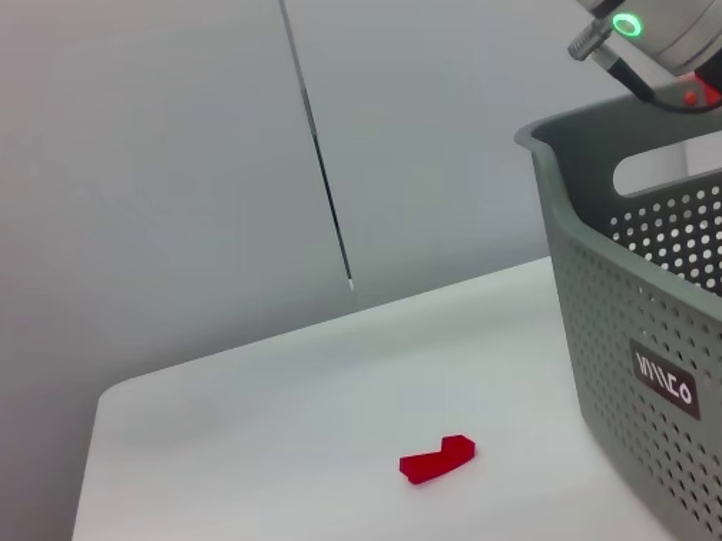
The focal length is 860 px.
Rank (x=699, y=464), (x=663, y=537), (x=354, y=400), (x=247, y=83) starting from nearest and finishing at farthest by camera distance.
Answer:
(x=699, y=464), (x=663, y=537), (x=354, y=400), (x=247, y=83)

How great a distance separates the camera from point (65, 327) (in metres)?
0.801

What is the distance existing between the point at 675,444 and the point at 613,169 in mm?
196

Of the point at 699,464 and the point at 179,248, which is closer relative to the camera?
the point at 699,464

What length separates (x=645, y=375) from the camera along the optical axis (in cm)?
40.8

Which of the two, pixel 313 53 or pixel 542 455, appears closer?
pixel 542 455

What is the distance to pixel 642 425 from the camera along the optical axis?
43.0 centimetres

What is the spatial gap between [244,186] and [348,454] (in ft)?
1.028

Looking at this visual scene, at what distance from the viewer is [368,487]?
0.543 meters

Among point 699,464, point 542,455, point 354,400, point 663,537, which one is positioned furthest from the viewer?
point 354,400

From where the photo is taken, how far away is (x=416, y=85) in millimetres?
807

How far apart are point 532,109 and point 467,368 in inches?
11.84

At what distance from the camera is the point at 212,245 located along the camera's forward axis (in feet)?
2.654

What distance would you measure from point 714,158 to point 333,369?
44.1 cm

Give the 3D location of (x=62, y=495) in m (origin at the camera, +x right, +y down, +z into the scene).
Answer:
(-0.289, 0.219, 0.848)

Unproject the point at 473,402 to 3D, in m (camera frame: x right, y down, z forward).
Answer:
(0.079, 0.093, 0.609)

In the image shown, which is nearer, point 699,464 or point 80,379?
point 699,464

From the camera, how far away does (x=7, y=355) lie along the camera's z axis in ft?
2.619

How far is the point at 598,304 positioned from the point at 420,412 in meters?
0.204

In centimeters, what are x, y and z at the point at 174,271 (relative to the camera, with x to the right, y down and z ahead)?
(-17.4, 0.1, 80.8)

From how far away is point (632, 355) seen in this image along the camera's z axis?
41.6cm

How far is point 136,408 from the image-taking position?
0.725m

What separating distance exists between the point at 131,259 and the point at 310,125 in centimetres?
20.6
